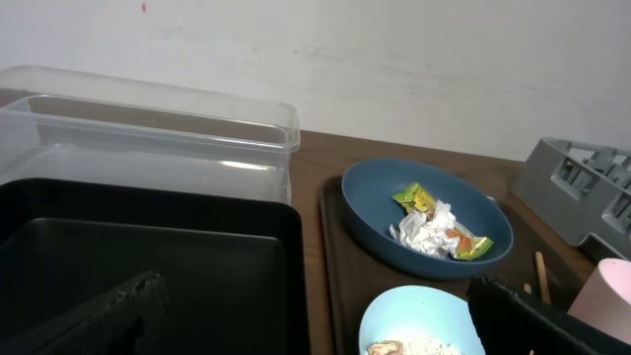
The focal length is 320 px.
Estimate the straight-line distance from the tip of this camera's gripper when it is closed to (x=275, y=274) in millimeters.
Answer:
219

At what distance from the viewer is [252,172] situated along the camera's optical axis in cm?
35.7

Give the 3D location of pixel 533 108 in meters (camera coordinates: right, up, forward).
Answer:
(0.442, 0.143, 0.651)

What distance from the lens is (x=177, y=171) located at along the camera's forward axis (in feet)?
1.151

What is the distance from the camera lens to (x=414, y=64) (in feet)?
1.904

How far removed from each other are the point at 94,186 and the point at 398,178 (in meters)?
0.367

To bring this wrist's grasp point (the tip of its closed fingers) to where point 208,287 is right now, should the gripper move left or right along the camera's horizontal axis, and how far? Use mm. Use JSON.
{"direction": "left", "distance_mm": 95}

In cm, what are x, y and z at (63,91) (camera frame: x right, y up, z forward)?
(-31.9, 10.9, 39.6)

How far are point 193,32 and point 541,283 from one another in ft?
1.962

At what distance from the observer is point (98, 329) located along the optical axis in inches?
2.71

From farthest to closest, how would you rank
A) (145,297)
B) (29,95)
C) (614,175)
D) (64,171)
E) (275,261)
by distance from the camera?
(614,175) > (29,95) > (64,171) > (275,261) > (145,297)

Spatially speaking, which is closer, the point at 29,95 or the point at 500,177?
the point at 29,95

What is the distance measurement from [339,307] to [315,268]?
1.98 inches

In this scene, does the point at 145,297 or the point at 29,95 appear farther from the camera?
the point at 29,95

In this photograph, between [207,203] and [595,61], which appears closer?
[207,203]

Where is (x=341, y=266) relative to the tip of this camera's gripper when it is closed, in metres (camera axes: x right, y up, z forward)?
(0.025, -0.057, 0.233)

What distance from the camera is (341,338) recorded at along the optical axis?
25.2 centimetres

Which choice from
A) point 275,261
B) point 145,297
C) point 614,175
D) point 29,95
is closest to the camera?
point 145,297

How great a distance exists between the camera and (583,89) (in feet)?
2.097

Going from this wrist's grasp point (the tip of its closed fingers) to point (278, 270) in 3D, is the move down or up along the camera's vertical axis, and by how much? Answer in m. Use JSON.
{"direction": "down", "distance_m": 0.055}

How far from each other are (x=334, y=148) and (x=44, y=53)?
1.631ft

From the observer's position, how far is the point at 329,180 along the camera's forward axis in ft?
1.545

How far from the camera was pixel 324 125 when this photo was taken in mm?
628

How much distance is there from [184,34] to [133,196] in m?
0.329

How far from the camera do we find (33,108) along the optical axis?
1.274 feet

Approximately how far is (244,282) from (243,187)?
0.119m

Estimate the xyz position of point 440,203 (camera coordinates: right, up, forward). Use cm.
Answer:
(14.3, -3.0, 37.6)
